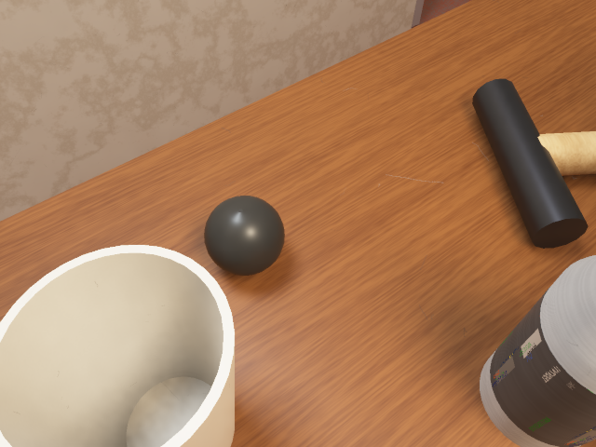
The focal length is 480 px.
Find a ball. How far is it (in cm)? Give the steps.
Position in the image: (244, 235)
Edges: (204, 235), (284, 235)
Size in pixels = 284 - 204 = 80 px
Physical size: about 3.8 cm
Depth = focal length * physical size / size in pixels = 480 * 3.8 / 80 = 22.8 cm
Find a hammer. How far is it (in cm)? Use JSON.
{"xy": [535, 164], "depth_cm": 25.6}
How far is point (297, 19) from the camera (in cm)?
65.8
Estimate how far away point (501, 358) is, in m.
0.189
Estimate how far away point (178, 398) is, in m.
0.206
